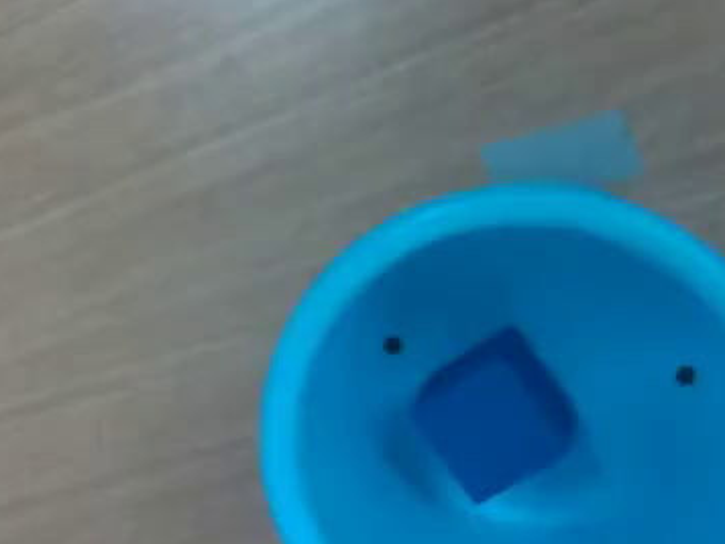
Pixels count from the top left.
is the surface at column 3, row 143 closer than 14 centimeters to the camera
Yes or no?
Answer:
No
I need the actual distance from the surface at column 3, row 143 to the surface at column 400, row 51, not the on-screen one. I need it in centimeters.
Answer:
10.2 centimeters
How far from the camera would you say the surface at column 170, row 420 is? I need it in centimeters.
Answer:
31.6 centimeters
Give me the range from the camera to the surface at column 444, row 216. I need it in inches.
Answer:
8.7 inches
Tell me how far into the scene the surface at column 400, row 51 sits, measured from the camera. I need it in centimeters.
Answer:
28.8 centimeters
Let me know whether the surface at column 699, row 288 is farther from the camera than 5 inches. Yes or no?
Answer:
Yes
